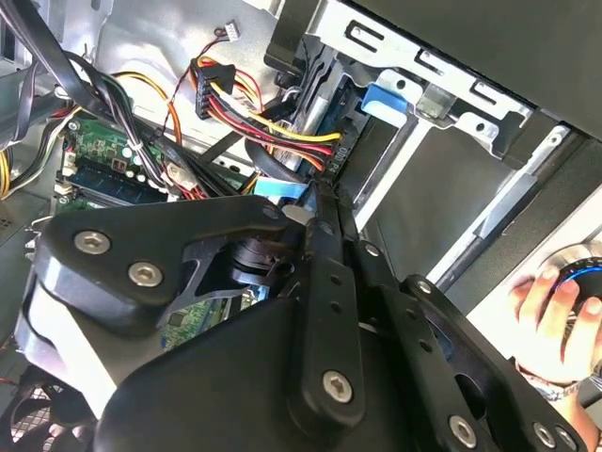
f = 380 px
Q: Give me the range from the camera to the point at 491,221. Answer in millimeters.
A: Somewhere near 152 mm.
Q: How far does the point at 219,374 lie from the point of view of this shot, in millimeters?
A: The camera is 62 mm from the point at 219,374.
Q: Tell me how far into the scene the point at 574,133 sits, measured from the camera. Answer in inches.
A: Close to 5.1 in.
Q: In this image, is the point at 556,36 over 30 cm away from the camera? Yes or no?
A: no
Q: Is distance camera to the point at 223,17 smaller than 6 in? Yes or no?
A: no
